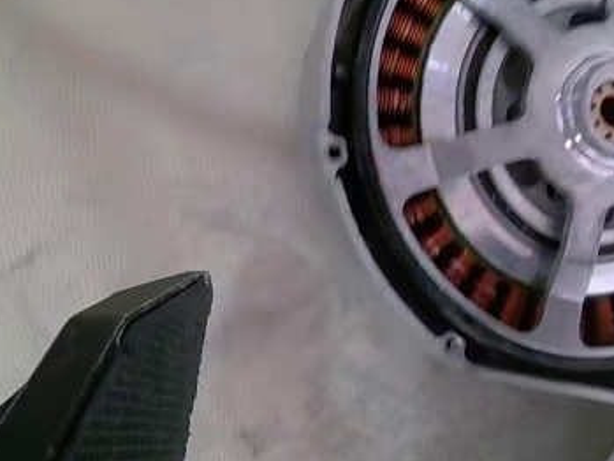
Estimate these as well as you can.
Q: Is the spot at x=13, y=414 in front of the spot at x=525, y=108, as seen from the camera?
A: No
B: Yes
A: B
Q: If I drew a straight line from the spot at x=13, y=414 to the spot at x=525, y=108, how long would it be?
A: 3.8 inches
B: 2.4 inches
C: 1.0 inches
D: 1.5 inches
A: A
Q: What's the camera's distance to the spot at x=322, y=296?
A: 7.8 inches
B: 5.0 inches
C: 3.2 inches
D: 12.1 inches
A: B
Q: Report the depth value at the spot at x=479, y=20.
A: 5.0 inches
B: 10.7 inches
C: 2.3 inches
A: A
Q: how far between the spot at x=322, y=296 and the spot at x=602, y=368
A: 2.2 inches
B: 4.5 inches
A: A
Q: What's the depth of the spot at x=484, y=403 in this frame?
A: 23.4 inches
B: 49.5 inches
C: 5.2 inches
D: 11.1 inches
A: C
